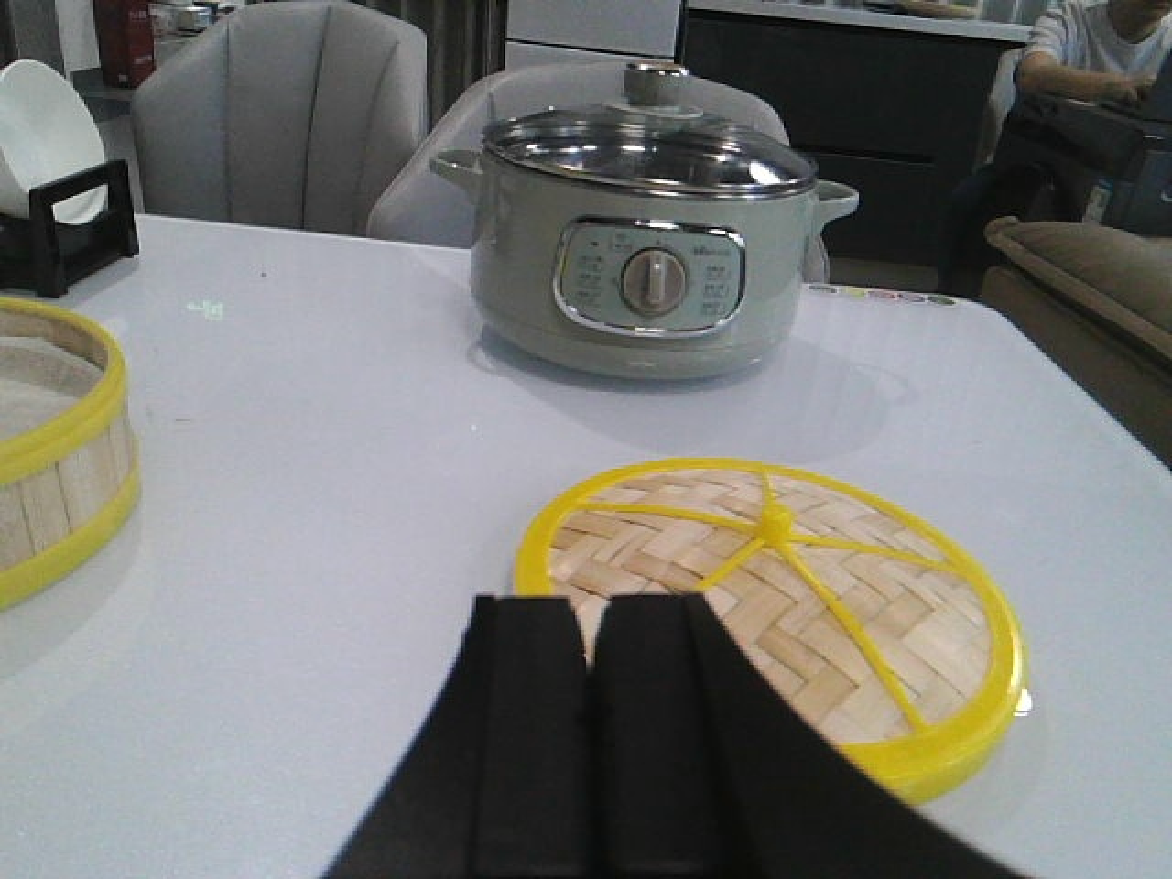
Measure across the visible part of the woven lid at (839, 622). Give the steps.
Physical span: about 21.2 cm
Edge pixels: (565, 494), (1015, 705)
Span in pixels = sqrt((1015 - 565)^2 + (705 - 494)^2) = 497 px
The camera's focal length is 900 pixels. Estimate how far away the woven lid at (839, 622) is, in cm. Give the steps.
Depth = focal length * physical span / span in pixels = 900 * 21.2 / 497 = 38.4 cm
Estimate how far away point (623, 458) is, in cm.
53.0
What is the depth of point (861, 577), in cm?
38.6
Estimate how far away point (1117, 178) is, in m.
1.68
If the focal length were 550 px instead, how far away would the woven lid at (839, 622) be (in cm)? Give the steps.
Depth = focal length * physical span / span in pixels = 550 * 21.2 / 497 = 23.5 cm
